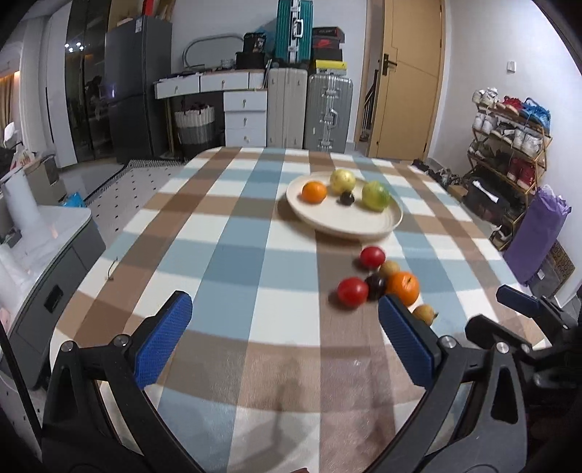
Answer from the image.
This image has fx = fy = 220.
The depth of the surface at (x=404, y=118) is 186.5 centimetres.
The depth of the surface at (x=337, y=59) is 140.7 centimetres.
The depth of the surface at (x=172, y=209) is 35.3 centimetres.
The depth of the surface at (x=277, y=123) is 165.9 centimetres.
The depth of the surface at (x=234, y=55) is 161.0 centimetres.
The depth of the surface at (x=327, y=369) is 16.6 centimetres.
